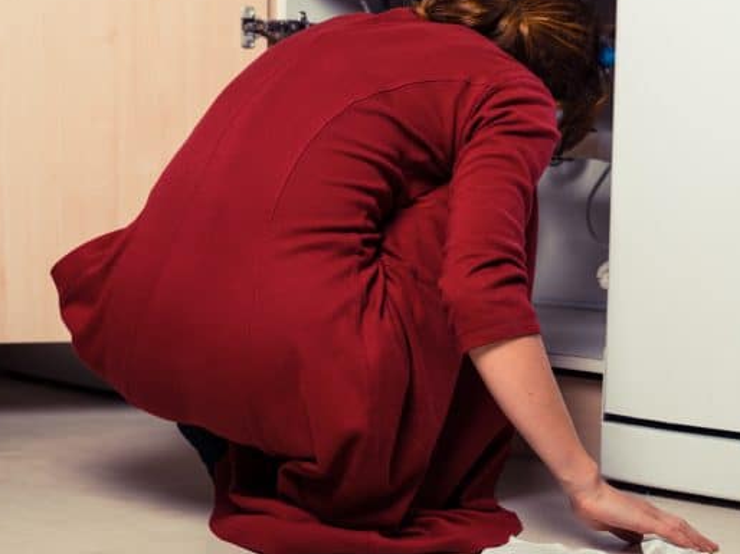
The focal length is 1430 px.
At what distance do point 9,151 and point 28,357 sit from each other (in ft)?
2.06

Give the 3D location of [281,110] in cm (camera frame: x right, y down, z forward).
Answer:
(-10, -18, 154)

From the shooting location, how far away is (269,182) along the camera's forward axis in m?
1.51

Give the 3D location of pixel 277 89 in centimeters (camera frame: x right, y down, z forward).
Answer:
(-10, -20, 157)

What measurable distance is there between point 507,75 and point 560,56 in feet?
0.53

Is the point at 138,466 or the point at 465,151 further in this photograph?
the point at 138,466

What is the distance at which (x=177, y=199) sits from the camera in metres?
1.59

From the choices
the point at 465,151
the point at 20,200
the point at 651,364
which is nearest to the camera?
the point at 465,151

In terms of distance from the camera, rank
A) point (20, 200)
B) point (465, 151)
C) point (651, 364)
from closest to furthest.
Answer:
point (465, 151) → point (651, 364) → point (20, 200)

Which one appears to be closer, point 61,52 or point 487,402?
point 487,402

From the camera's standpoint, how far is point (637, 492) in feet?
6.08

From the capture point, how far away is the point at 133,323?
1.59m

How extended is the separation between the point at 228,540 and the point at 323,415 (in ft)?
0.73

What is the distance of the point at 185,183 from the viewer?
1591 mm

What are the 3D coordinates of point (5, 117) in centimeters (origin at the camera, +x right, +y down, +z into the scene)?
(-53, -23, 209)

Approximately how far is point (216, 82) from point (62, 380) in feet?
2.32

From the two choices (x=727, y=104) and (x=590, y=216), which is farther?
(x=590, y=216)

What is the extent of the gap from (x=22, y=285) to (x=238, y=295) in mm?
732

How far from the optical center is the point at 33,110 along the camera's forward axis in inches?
82.5

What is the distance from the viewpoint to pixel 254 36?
7.04ft

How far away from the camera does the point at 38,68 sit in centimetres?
209

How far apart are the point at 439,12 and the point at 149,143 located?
648 mm

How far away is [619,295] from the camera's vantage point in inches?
70.6
